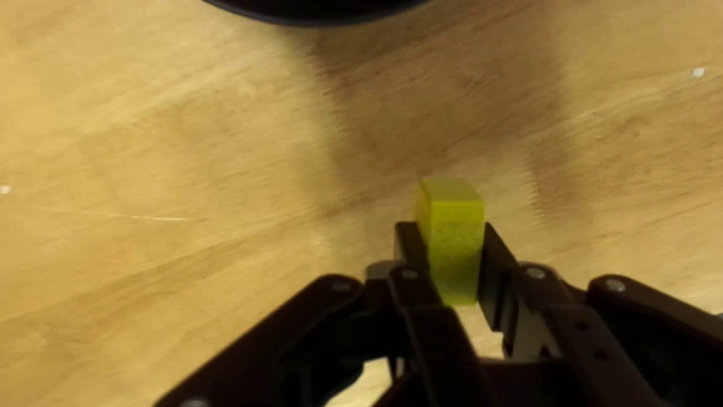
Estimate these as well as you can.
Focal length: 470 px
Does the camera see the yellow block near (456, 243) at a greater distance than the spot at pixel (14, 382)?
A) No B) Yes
A
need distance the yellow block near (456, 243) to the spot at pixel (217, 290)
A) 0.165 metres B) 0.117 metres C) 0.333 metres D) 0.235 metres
A
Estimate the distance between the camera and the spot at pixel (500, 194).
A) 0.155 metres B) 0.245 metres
B
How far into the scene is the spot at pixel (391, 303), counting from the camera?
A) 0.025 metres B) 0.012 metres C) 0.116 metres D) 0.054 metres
C
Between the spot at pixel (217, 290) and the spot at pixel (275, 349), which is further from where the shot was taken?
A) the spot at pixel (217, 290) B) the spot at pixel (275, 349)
A
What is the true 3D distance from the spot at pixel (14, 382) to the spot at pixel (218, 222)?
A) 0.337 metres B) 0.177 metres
B
